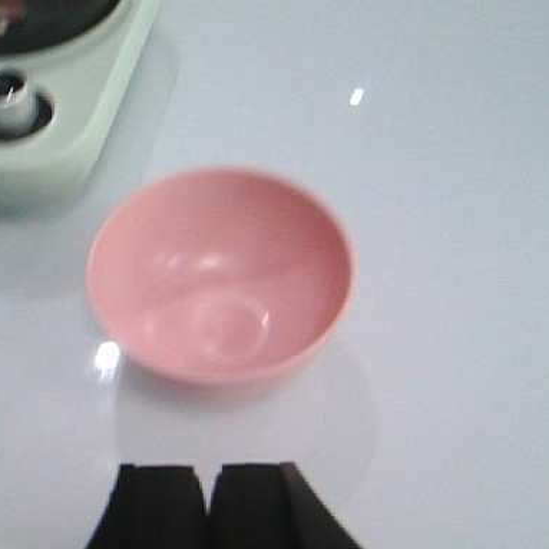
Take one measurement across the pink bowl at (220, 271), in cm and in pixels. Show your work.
Real size ≈ 13.4 cm
Edges: (86, 275), (351, 275)
Apparent size = 351 - 86 = 265 px
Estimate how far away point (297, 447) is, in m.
0.36
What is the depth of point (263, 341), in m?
0.39
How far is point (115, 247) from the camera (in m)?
0.37
